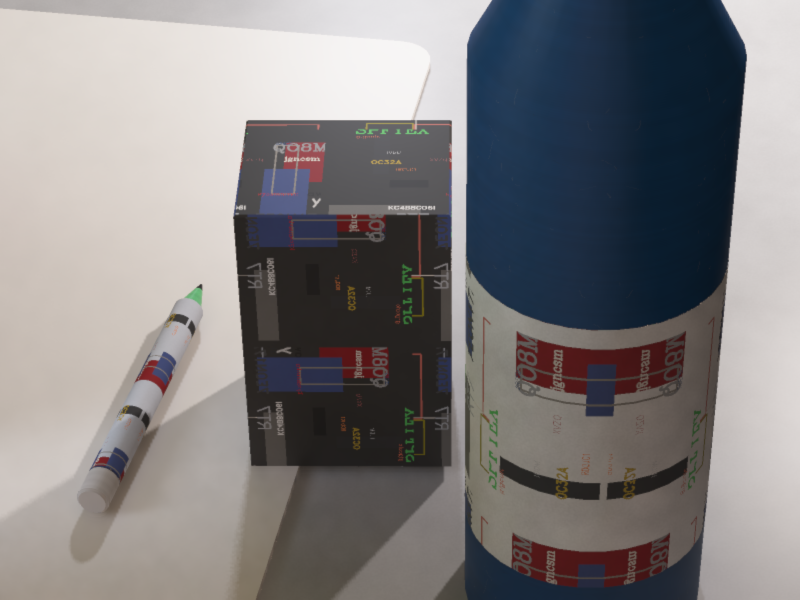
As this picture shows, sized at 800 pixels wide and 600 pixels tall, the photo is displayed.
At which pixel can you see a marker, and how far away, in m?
(141,404), 0.921 m

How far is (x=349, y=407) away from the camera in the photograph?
34.97 inches

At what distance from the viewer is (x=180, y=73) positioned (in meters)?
1.144

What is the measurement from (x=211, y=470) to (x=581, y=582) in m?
0.179

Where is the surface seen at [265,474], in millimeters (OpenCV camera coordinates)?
(-53, 69, 905)

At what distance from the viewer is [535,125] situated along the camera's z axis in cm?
69.1

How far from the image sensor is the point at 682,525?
80.0 cm

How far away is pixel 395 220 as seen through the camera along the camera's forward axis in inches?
32.81

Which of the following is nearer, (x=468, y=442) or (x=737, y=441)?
(x=468, y=442)

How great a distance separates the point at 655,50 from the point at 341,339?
230 millimetres

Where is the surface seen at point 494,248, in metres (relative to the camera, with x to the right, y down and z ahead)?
(0.030, -0.017, 0.732)

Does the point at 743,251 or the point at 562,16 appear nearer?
the point at 562,16

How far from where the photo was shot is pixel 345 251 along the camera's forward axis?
0.842 meters

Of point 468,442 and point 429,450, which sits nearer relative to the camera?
point 468,442

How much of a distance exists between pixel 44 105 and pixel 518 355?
44.6cm

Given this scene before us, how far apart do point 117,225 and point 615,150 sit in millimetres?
403

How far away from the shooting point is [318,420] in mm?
893

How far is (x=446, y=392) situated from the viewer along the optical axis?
2.896ft
